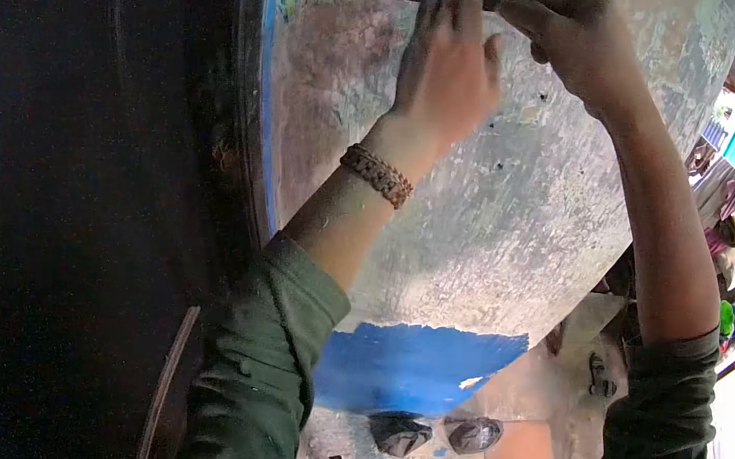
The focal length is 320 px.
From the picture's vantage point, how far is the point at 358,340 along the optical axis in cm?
72.8

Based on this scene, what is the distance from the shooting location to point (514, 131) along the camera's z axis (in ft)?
1.107

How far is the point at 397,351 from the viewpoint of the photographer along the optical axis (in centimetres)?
74.7

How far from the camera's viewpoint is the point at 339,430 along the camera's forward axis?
1.157m

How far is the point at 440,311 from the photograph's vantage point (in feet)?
1.963

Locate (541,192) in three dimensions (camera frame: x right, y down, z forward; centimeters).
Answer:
(23.7, -5.3, 38.8)

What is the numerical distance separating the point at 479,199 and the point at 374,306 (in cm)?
30.8

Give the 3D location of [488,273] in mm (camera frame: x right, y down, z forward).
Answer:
(205, 76, 512)

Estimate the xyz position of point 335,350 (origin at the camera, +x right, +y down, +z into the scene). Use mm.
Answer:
(-91, 317, 793)

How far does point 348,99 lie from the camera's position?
341mm

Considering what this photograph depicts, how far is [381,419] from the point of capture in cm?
119.7

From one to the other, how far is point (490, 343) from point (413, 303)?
0.802 feet

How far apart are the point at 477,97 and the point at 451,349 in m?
0.638

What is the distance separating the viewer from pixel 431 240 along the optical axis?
47.5 cm

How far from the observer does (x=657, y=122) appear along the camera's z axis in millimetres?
117

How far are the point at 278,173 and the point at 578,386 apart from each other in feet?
6.081
